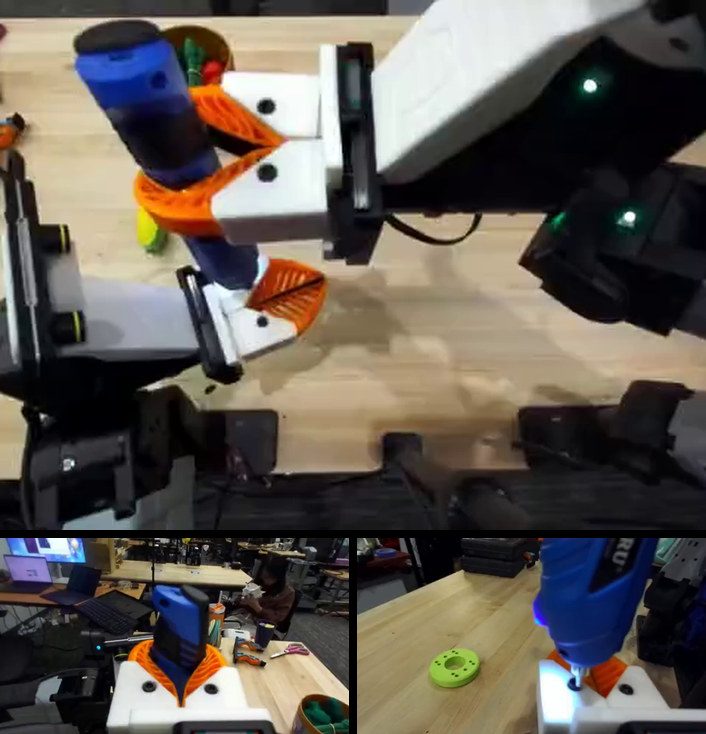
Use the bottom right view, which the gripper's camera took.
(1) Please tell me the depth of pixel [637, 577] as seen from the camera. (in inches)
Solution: 3.7
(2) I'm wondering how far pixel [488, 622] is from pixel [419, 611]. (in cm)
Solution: 20.4
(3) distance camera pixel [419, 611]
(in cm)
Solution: 55.7
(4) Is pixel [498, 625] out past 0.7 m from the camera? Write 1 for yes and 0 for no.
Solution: 0
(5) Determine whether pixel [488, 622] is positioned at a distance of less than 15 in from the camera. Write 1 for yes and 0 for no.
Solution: 0
